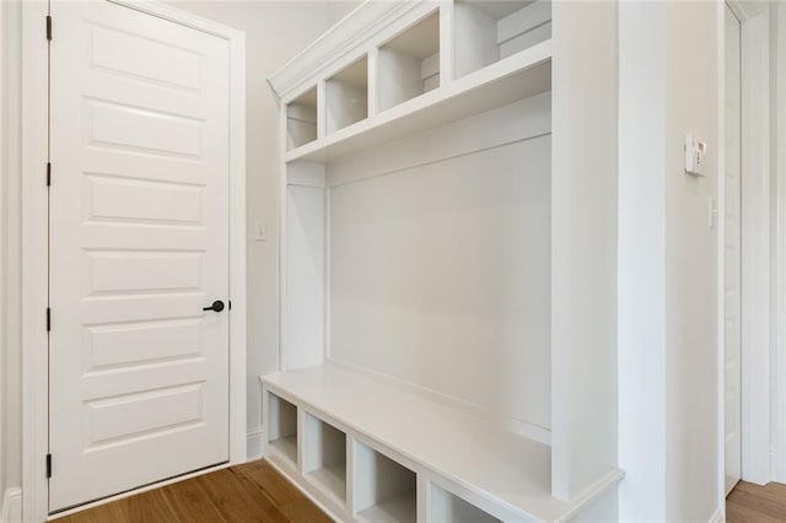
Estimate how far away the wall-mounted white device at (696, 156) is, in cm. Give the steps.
Edge pixels: (692, 135), (691, 175)
Real span ~ 13.1 cm
Span in pixels = sqrt((692 - 691)**2 + (175 - 135)**2) = 40 px
Focal length ~ 430 px
Depth = focal length * real span / span in pixels = 430 * 13.1 / 40 = 140.8 cm
